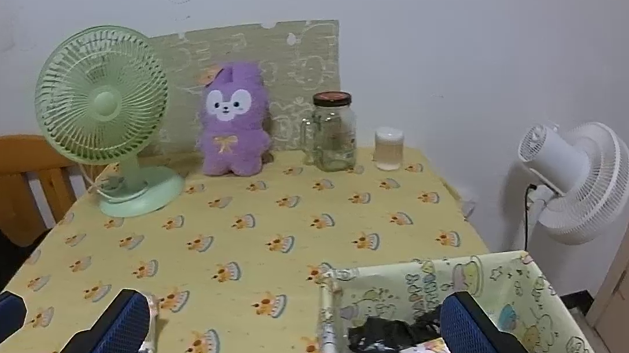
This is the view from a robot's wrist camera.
In this shot, the vertical image direction of the fuzzy purple plush with respect to the soft-walled printed basket seen at column 436, row 283 is up.
The green fan is the target; the vertical direction the soft-walled printed basket seen at column 436, row 283 needs to travel in the image is up.
The horizontal direction the soft-walled printed basket seen at column 436, row 283 must move in the image to reach the fuzzy purple plush is left.
Pushing the fuzzy purple plush to the green fan moves it, in depth from the camera, closer
In terms of distance from the viewer, the fuzzy purple plush is, compared with the soft-walled printed basket seen at column 436, row 283, farther.
